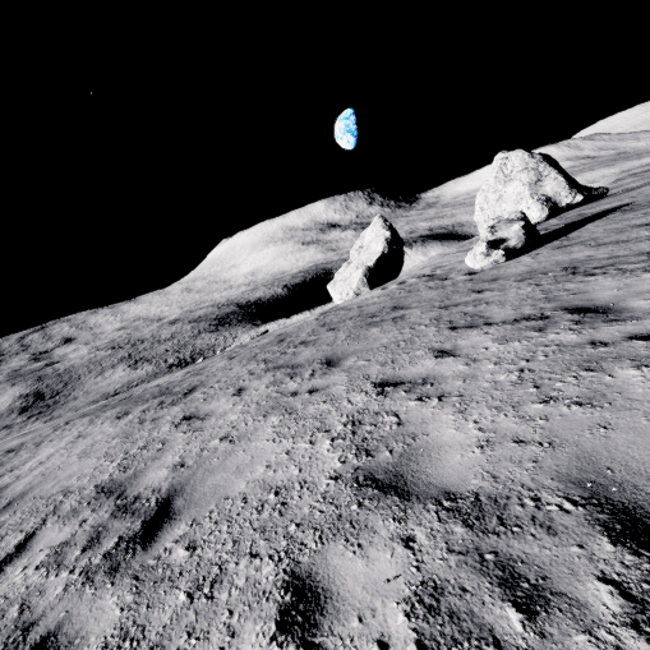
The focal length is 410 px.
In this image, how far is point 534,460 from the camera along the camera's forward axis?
295 centimetres

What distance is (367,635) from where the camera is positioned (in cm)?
211

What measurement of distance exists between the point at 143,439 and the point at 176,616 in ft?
16.7

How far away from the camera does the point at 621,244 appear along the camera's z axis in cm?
909

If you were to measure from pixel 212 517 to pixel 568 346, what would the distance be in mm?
4150

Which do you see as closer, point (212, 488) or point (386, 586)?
point (386, 586)

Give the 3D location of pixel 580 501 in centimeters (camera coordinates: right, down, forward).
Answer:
(151, 105, 245)

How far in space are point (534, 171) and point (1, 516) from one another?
3211cm

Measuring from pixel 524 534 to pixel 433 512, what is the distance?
601mm

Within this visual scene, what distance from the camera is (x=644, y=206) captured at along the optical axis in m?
13.3

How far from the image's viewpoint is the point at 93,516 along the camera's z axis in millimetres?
4837

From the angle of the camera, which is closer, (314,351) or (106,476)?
(106,476)

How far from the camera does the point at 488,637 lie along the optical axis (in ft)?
6.18

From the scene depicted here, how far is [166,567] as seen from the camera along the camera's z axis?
10.8ft

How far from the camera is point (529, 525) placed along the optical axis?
2414mm

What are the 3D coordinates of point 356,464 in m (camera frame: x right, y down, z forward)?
(0.29, 1.29, 3.78)

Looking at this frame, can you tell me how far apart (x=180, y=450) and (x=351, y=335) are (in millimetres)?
4772

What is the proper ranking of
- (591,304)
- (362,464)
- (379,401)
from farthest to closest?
(591,304) > (379,401) > (362,464)

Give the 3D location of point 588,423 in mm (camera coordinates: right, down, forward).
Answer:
(1987, 748, 3134)

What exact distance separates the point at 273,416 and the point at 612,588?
4.47 meters

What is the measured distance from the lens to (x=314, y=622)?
2.29 meters

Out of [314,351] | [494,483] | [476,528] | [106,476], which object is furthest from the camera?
[314,351]

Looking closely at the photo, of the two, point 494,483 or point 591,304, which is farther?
point 591,304
